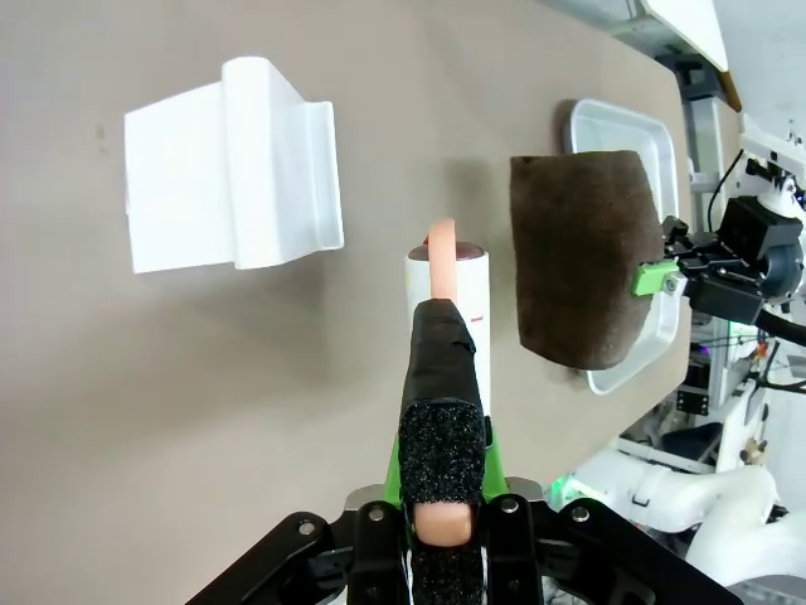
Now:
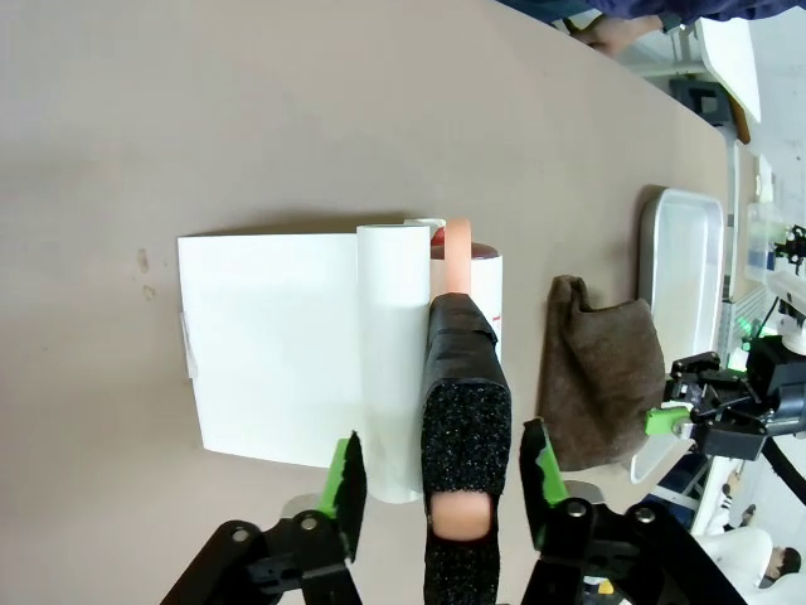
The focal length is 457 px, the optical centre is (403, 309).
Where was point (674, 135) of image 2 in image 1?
[599, 61]
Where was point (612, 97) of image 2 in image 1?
[513, 22]
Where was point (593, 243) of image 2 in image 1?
[503, 143]
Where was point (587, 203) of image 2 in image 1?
[490, 107]
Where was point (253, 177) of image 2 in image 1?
[178, 78]
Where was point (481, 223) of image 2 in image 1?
[372, 114]
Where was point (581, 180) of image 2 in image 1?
[480, 87]
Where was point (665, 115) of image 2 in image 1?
[585, 42]
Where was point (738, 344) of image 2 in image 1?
hidden
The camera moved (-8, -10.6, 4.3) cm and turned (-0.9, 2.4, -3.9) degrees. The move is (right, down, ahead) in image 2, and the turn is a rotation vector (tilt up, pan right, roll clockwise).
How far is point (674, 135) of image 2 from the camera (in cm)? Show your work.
In image 1: (599, 61)
Lens distortion: too large to triangulate
Estimated depth ≈ 48.7 cm
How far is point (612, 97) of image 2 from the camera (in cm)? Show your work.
In image 1: (513, 22)
Lens distortion: too large to triangulate
Estimated depth ≈ 38.0 cm
